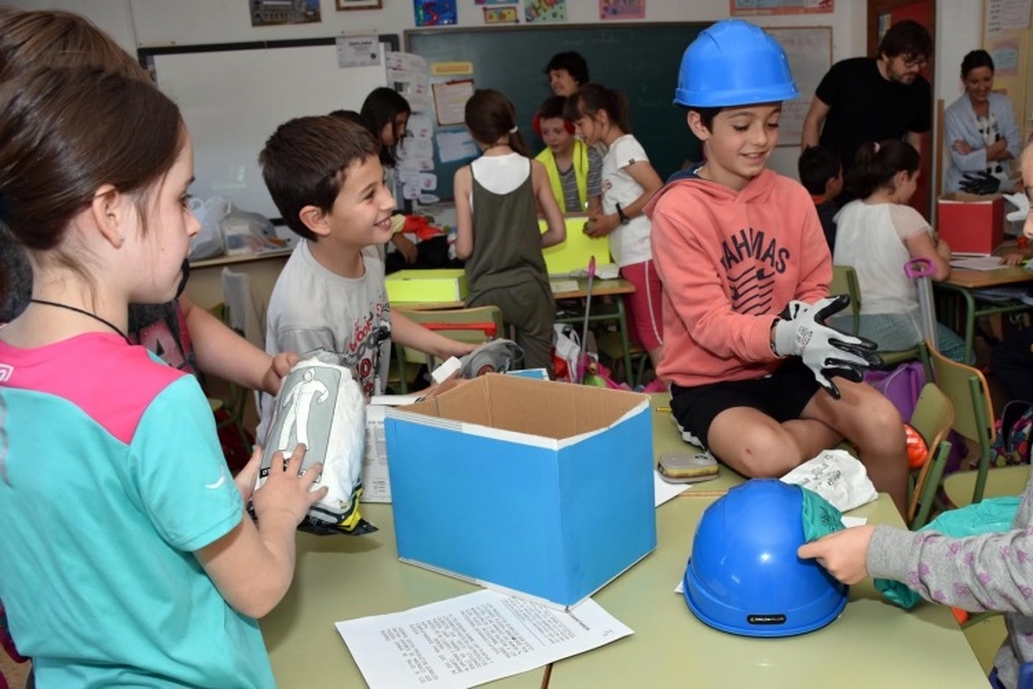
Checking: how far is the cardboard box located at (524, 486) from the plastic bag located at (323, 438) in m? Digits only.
0.32
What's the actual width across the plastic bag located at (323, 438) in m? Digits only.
0.15
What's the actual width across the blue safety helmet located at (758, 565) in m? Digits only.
0.21
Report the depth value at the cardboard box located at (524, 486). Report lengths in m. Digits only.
1.84
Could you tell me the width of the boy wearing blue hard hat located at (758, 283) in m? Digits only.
0.36
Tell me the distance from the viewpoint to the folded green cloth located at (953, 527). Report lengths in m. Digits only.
2.07
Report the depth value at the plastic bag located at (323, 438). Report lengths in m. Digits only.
1.92
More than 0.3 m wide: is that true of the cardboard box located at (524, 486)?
Yep.
